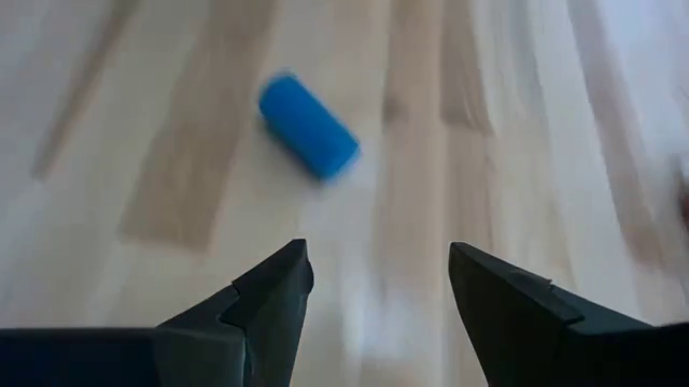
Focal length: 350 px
**Would lining up on the cylinder at pixel (307, 127) mean heading right?**
Nope.

**Looking down the gripper's axis, how far ahead of the tips is the cylinder at pixel (307, 127), in millimeters?**
Roughly 101 millimeters.

**How far do you have to raise or lower the gripper, in its own frame, to point straight at the cylinder at pixel (307, 127), in millimeters?**
Up by 23 millimeters.

